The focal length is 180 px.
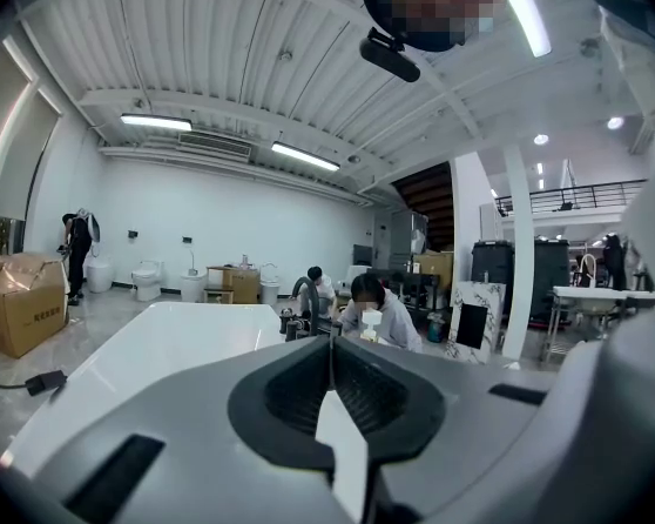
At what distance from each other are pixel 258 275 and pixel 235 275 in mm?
453

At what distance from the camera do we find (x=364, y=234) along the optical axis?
4.92m

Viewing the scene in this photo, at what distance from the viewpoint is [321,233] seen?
4267mm

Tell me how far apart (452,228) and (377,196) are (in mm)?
1987

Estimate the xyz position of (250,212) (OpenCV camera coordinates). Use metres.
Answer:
(-1.629, -1.041, 3.478)

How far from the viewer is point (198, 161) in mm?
2579

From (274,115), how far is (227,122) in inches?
34.17

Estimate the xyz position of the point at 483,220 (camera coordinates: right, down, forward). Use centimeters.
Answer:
(293.9, -74.5, 263.4)

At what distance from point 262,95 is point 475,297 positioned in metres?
3.39

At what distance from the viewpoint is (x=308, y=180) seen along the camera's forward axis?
3706 mm

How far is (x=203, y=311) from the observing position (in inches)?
38.72

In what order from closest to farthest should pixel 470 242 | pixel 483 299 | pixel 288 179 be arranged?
1. pixel 483 299
2. pixel 470 242
3. pixel 288 179

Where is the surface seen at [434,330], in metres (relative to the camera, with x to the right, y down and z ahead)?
(1.361, 0.895, 1.993)

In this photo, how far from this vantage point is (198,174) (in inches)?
114.65

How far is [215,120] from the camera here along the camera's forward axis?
2025 mm

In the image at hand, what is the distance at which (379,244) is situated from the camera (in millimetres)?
5105

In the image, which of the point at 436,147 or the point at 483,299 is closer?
the point at 483,299

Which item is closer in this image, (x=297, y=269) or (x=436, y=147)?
(x=436, y=147)

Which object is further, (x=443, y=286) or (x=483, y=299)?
(x=443, y=286)

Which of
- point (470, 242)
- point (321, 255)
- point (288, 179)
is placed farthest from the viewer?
point (321, 255)

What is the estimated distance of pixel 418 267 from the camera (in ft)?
8.30

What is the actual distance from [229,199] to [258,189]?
2.155 feet

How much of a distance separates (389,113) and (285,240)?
3.08 metres
